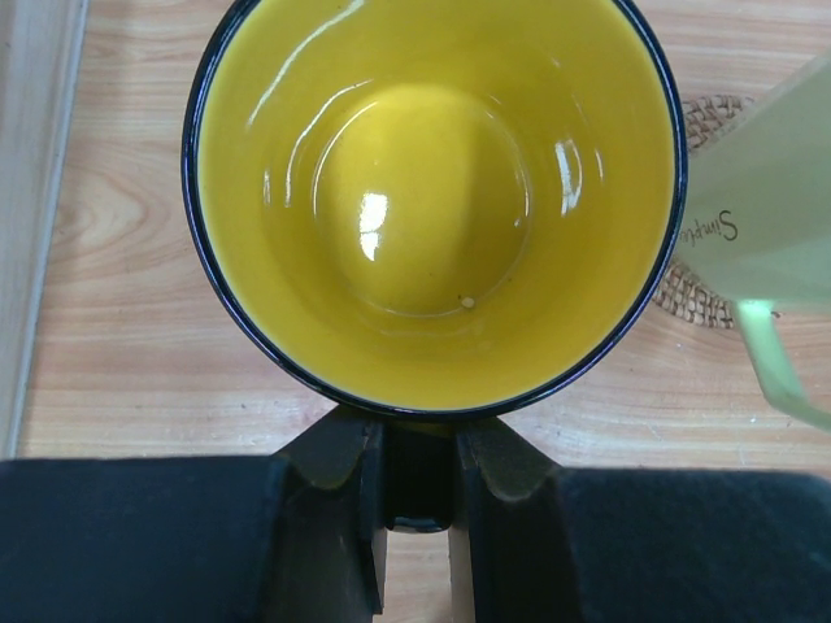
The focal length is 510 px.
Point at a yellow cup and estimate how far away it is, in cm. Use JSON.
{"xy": [434, 187], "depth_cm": 14.0}
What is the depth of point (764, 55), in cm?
23.7
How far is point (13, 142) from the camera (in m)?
0.189
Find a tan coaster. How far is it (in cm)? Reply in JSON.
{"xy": [682, 295], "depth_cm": 22.6}
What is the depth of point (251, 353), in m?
0.220
